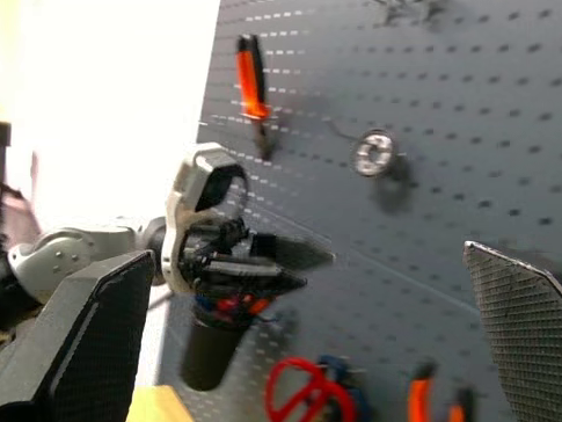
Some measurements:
Which has more distance from the camera: point (410, 266) or point (187, 377)? point (187, 377)
Which has more distance from the camera: point (391, 324) or point (70, 293)? point (391, 324)
Which has more distance from the camera: point (318, 332) or point (82, 394)? point (318, 332)
Let me know the depth of point (366, 5). ~470 mm
If you measured straight from point (391, 324) to point (366, 5) with a ruler, what would you get? ~317 mm
